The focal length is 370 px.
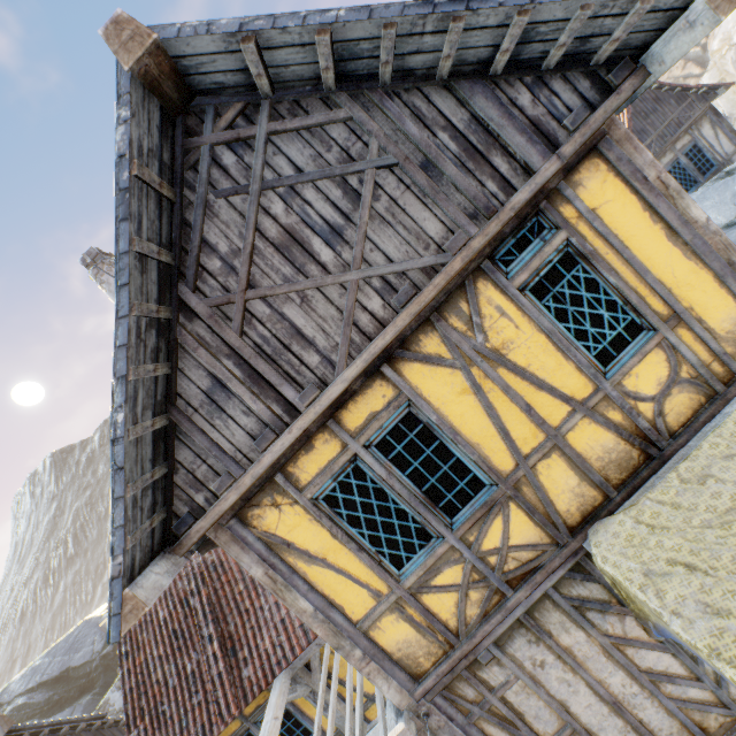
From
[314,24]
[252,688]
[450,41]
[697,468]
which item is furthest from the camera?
[252,688]

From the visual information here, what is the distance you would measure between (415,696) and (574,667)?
1.75 m

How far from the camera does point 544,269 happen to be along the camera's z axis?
3699mm

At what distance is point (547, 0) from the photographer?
8.68ft

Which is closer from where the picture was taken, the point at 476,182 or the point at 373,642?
the point at 476,182

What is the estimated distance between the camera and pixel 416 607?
3912mm

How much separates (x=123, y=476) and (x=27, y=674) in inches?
1311

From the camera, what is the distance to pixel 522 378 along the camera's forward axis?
3777 mm

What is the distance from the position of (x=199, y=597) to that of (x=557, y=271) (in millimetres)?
9528

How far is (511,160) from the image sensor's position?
3.38 meters

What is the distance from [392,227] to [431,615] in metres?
4.00

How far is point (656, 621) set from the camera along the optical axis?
324 centimetres

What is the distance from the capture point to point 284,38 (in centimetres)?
275

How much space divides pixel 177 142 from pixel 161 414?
2.46m

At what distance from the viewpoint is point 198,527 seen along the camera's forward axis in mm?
3553

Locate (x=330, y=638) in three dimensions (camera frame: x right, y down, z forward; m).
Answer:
(-0.40, 2.93, 3.99)

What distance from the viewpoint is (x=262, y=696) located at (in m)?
7.31

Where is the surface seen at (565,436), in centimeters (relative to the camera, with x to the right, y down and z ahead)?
(205, 71, 382)

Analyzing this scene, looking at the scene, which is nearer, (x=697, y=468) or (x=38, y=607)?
(x=697, y=468)

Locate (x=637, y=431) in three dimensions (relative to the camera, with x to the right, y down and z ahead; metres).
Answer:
(2.80, 0.66, 3.83)

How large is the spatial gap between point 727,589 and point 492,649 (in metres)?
2.39

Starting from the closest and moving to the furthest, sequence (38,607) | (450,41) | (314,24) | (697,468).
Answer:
(314,24) → (450,41) → (697,468) → (38,607)

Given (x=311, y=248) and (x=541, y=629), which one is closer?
(x=311, y=248)
